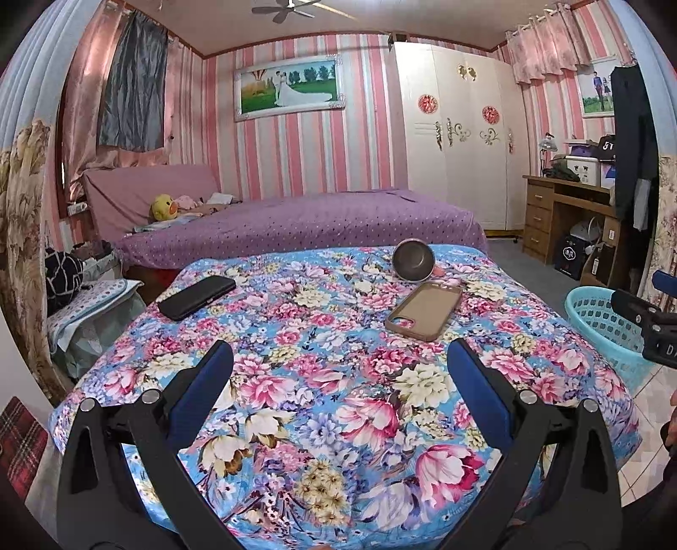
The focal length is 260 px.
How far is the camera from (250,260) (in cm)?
60.9

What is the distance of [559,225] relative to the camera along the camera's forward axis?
1.581m

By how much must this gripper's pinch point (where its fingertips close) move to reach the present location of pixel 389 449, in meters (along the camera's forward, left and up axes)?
(0.039, -0.041, -0.109)

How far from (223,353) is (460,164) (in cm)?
278.7

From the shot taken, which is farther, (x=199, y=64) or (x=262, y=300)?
(x=199, y=64)

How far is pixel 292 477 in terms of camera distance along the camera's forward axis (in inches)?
5.90

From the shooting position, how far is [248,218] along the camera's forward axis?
4.792 feet

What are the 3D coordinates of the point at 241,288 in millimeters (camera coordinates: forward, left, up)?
(480, 186, -36)

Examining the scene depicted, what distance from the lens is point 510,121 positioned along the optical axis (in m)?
2.112

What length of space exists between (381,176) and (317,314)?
2875 millimetres

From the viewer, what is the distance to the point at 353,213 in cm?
129.9

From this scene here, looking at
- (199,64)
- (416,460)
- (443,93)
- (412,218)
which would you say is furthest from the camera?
(199,64)

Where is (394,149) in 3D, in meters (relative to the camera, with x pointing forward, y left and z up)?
(2.779, -0.656, 1.400)

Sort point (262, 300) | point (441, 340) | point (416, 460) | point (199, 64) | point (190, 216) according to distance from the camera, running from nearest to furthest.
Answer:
1. point (416, 460)
2. point (441, 340)
3. point (262, 300)
4. point (190, 216)
5. point (199, 64)

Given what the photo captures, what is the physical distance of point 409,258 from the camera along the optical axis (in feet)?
1.524

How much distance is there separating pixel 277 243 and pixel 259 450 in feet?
3.394

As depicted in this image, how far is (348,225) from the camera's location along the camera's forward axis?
3.745 feet

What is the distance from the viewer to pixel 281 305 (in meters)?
0.415

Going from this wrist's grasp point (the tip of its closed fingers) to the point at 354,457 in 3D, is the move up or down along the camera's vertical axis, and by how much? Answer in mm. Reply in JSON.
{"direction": "down", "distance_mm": 112}

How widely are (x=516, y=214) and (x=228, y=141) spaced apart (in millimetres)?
3529

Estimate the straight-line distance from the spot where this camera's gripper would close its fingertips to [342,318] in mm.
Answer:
238

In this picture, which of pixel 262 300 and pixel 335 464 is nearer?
pixel 335 464

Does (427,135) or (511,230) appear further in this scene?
(511,230)

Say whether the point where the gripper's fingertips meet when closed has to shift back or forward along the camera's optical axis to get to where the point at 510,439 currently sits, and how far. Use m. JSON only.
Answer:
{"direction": "back", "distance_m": 0.080}

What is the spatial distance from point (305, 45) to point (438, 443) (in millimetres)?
3640

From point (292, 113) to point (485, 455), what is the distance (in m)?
3.279

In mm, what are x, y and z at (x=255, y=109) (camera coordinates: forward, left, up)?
(2616, 992, 1919)
